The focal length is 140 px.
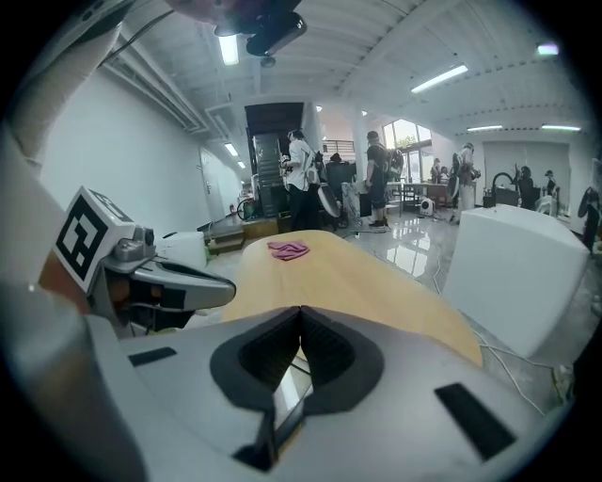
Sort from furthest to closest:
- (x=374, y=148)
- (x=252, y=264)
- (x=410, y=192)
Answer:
(x=410, y=192) → (x=374, y=148) → (x=252, y=264)

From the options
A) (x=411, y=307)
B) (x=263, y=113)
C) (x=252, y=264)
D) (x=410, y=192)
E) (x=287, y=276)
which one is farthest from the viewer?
(x=410, y=192)

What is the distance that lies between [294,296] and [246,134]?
4350 millimetres

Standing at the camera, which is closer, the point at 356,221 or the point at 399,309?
the point at 399,309

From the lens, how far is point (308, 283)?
0.384 meters

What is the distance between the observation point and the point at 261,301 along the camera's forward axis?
332 mm

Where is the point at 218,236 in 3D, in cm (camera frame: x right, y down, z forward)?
(-139.5, -4.3, 226.0)

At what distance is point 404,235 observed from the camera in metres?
1.751

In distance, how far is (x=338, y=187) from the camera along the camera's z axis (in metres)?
2.865

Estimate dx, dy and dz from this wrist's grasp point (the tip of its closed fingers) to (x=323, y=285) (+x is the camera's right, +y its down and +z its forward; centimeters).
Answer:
(6.9, 7.1, 26.1)

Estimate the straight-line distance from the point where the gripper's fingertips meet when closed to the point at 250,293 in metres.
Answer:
0.307

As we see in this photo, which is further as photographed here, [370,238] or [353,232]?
[353,232]

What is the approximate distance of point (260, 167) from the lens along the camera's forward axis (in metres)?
2.483

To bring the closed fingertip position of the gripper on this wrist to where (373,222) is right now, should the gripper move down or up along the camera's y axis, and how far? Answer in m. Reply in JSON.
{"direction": "up", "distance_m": 0.351}

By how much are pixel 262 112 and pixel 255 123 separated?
1.024 feet

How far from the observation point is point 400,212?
290.3cm

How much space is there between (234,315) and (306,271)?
0.799 feet

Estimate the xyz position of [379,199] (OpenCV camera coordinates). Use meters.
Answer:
(1.256, -0.633, 2.028)

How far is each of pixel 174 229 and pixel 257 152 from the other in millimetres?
1991

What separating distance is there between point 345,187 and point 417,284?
251.4 cm

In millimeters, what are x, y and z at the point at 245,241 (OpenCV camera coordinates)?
(-994, 40, 2490)

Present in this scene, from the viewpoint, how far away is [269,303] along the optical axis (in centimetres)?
32.3

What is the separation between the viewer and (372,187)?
2016mm

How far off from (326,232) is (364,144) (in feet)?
9.066

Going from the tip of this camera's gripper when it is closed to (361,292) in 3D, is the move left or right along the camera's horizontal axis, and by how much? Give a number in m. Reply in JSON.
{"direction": "right", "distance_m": 0.157}

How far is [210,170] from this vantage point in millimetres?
3392
